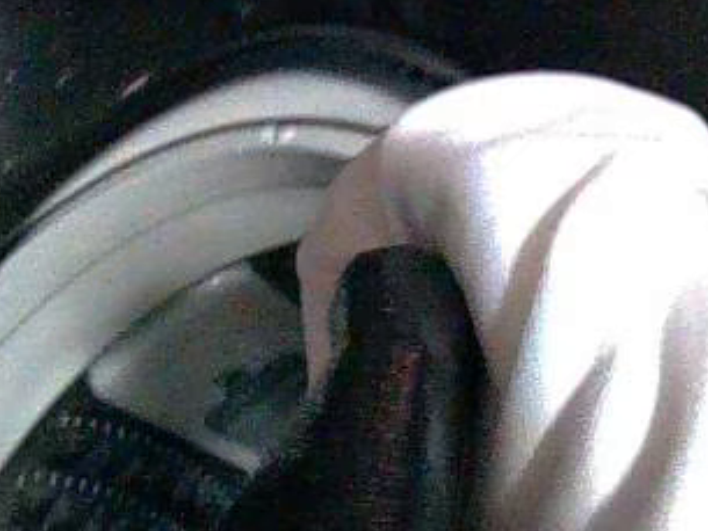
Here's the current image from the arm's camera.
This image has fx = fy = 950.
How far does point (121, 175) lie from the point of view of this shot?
16.6 inches
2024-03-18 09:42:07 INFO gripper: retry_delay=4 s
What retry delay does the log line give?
4 s
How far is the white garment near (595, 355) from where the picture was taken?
2.7 inches
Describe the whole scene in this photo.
The photo looks into what appears to be the opening of a front-loading washing machine, with a pale rim around it. A piece of white cloth hangs over the right side, and dark cloth lies beside it. The picture is grainy and the surroundings are very dark.
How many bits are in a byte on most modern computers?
Eight bits
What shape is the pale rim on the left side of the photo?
It is curved, like part of a ring.
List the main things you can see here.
White cloth, dark cloth, a pale rim, a dark drum
